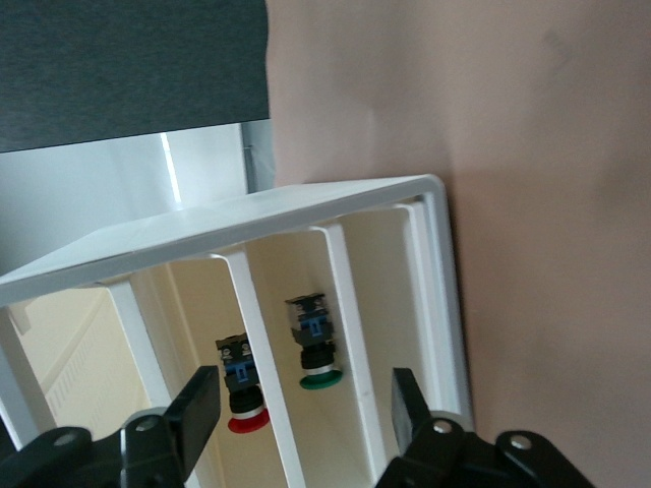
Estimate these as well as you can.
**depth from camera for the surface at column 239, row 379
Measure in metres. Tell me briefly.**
Around 0.334 meters.

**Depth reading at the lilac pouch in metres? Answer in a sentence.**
I don't see a lilac pouch.

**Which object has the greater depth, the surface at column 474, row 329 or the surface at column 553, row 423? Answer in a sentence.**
My answer is the surface at column 474, row 329.

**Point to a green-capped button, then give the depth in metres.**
column 316, row 347, 0.338 meters

